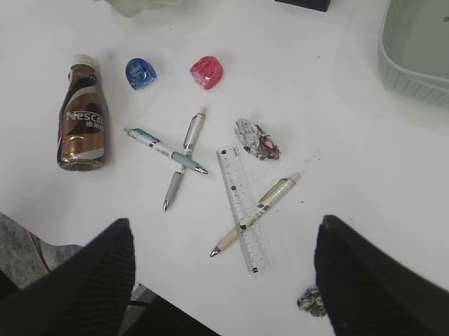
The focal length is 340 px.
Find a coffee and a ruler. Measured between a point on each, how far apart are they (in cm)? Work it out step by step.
Coffee: at (81, 121), depth ≈ 46.0 cm
Ruler: at (242, 207), depth ≈ 42.8 cm
Gap across the image ≈ 23.9 cm
Depth gap = 46.0 - 42.8 = 3.2 cm
Straight-line distance = √(gap across the image² + depth gap²) = √(23.9² + 3.2²) = 24.1 cm
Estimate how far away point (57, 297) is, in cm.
7.2
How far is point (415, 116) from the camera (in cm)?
39.5
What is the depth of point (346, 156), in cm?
40.8
